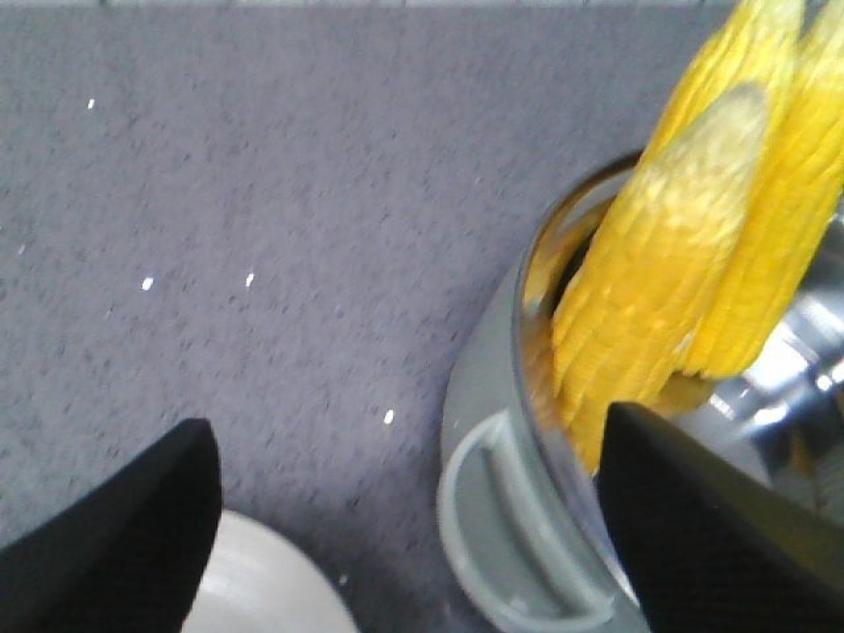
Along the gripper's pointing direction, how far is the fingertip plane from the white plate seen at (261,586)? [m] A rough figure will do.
Approx. 0.12 metres.
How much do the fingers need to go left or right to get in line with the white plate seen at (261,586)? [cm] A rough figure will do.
6 centimetres left.
